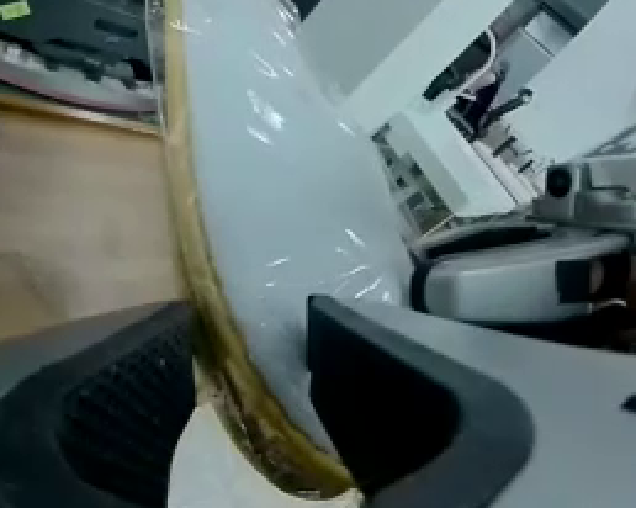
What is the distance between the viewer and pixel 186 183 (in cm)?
10.9

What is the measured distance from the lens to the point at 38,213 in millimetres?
259

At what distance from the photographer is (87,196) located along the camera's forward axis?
0.982 ft

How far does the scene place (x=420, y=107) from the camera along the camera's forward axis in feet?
3.776

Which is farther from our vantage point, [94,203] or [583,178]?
[94,203]

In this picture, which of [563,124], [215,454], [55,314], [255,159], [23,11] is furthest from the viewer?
[563,124]

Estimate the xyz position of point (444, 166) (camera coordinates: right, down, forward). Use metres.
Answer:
(0.287, -0.183, 0.813)

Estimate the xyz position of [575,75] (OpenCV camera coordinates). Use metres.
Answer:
(3.508, -2.060, 4.142)

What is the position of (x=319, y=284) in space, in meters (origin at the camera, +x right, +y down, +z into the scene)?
(0.000, 0.011, 0.131)

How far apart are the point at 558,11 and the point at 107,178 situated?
21.758 ft

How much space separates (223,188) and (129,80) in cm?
85.3

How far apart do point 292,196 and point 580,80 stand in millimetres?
5697

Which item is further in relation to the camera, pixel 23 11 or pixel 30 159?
pixel 23 11

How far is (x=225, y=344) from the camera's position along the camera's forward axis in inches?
4.37

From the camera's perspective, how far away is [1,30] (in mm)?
475

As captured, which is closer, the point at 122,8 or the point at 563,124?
the point at 122,8

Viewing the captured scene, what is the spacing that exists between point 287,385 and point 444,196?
0.773 metres

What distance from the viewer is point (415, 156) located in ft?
2.790

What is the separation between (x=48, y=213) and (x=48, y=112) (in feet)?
0.354

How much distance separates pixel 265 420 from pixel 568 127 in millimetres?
5481

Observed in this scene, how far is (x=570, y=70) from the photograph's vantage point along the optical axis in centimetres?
417.1

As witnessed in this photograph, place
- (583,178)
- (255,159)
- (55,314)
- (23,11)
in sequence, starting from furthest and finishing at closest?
1. (23,11)
2. (55,314)
3. (583,178)
4. (255,159)

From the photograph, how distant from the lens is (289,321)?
11.9 cm
